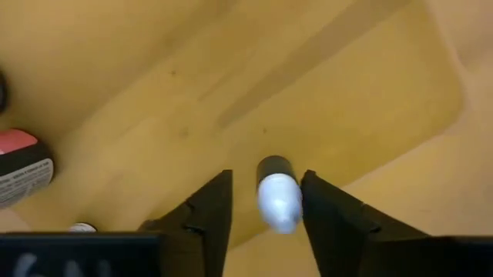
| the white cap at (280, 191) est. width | 1.7 cm |
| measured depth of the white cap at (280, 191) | 9.6 cm |
